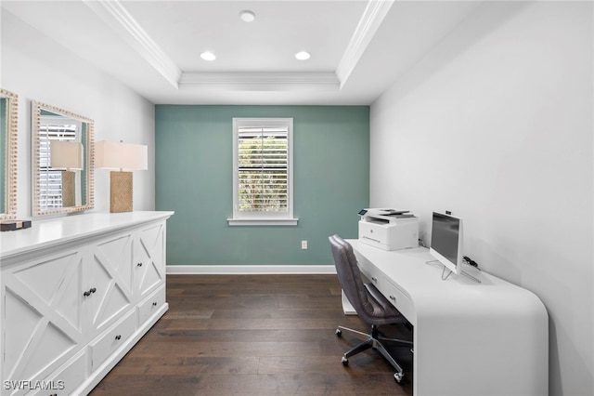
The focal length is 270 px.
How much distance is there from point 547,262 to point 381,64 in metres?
1.98

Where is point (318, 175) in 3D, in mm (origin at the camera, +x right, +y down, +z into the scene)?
(302, -315, 3777)

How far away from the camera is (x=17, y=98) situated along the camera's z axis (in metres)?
1.77

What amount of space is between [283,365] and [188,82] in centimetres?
298

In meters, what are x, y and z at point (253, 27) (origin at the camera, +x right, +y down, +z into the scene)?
(-0.35, -1.39, 2.22)

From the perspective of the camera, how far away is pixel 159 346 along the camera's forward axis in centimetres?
213

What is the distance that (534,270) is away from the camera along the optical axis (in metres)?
1.37

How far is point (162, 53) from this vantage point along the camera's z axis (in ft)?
8.64

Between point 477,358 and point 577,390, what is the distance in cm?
41

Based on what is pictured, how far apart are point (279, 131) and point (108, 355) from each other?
2917mm

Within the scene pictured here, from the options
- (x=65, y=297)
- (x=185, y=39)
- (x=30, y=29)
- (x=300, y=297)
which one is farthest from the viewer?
(x=300, y=297)

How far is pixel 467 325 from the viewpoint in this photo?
1.27 m

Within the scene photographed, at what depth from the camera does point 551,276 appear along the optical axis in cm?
129

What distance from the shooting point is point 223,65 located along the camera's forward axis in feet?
9.57

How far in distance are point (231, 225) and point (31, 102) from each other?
2.34 meters

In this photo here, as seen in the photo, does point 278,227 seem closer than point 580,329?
No

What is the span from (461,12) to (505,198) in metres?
1.22

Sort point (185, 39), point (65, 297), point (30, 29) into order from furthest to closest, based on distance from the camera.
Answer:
point (185, 39), point (30, 29), point (65, 297)

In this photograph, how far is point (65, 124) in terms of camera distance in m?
2.15

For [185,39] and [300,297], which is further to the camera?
[300,297]

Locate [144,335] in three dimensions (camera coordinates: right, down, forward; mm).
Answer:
(-1271, 1140, 2270)

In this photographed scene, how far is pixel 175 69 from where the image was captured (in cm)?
295

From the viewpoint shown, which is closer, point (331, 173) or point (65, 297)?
point (65, 297)
